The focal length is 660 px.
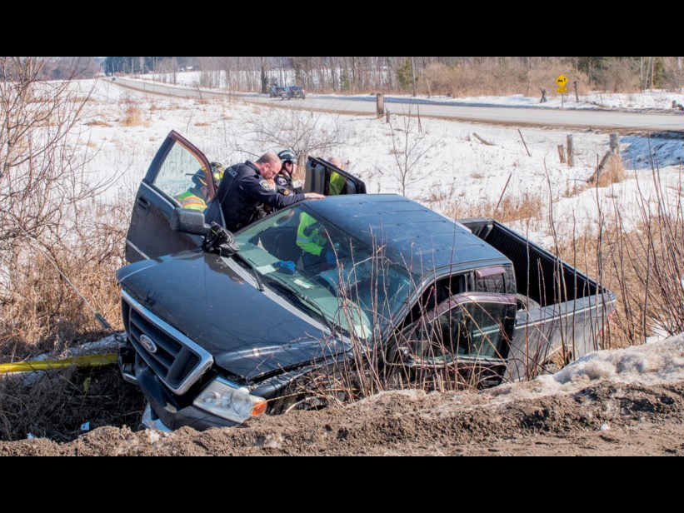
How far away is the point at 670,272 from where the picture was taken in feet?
16.6

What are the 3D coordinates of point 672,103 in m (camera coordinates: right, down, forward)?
(14.41, -6.66, 28.56)

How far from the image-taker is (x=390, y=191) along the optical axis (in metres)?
14.7

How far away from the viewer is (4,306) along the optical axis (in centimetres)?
596

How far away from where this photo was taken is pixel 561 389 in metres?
3.69

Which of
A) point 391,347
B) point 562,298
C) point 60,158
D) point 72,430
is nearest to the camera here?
point 391,347

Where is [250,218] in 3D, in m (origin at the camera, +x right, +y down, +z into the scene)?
(-0.80, -0.33, 5.74)

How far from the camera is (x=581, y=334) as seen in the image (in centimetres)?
480

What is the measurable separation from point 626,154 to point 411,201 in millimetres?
15592

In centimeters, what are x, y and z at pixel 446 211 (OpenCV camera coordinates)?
(181, -77, 1131)

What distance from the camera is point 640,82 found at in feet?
118

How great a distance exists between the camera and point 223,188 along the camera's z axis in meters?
5.72

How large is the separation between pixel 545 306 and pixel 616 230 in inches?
34.7

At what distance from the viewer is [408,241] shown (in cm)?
436

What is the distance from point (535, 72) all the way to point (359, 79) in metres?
13.6

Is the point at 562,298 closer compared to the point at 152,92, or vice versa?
the point at 562,298

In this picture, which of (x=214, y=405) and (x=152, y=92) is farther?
(x=152, y=92)

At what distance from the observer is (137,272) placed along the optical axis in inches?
170

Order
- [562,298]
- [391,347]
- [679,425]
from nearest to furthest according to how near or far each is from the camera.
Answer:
1. [679,425]
2. [391,347]
3. [562,298]

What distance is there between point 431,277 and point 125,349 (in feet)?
6.61

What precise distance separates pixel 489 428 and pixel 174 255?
2558mm

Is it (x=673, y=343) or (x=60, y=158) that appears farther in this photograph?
(x=60, y=158)

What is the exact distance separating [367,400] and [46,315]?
377 cm
